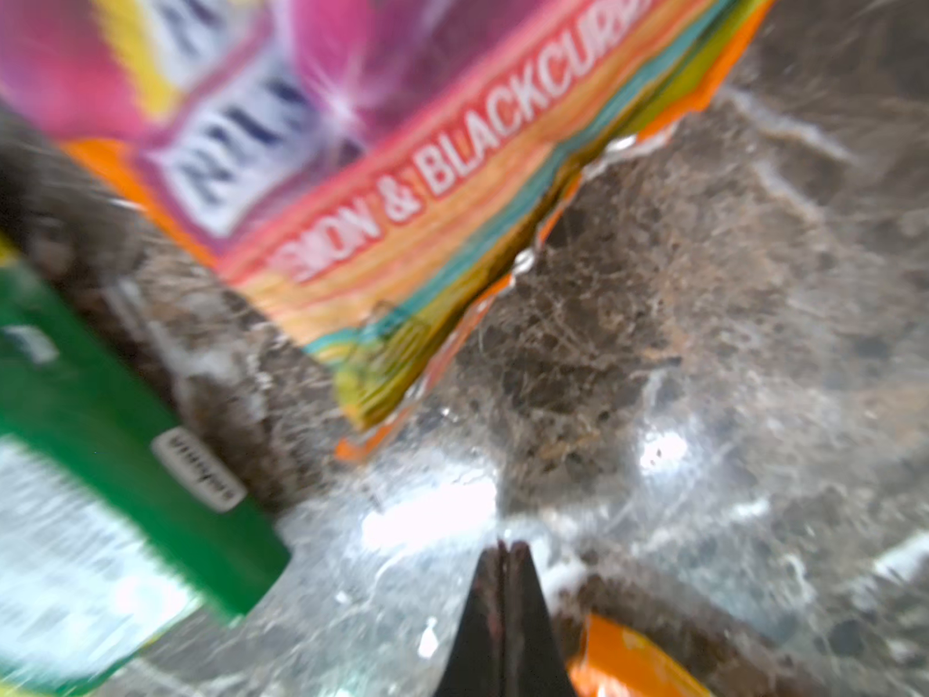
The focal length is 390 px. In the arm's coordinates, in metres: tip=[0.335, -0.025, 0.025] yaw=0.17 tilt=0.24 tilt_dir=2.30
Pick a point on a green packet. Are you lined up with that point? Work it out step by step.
Green packet: at (108, 531)
Going straight down, the gripper lands at: (507, 523)
Gap right in the picture ~ -0.092 m
Gap up in the picture ~ 0.010 m, after correcting for the viewing angle (in raw pixels, the point is below the landing spot)
Picture right, in the arm's axes = (cos(yaw), sin(yaw)) = (cos(0.17), sin(0.17)) = (0.986, 0.169)
Picture up, in the arm's axes = (-sin(yaw), cos(yaw)) = (-0.169, 0.986)
Move = gap right * picture right + gap up * picture up = -0.092 * (0.986, 0.169) + 0.010 * (-0.169, 0.986) = (-0.092, -0.006) m
Target = tip + move = (0.335, -0.025) + (-0.092, -0.006) = (0.243, -0.031) m
Length of the move = sqrt((-0.092)**2 + (-0.006)**2) = 0.092 m
Lined up (within 0.02 m)? 0.092 >= 0.02, so no
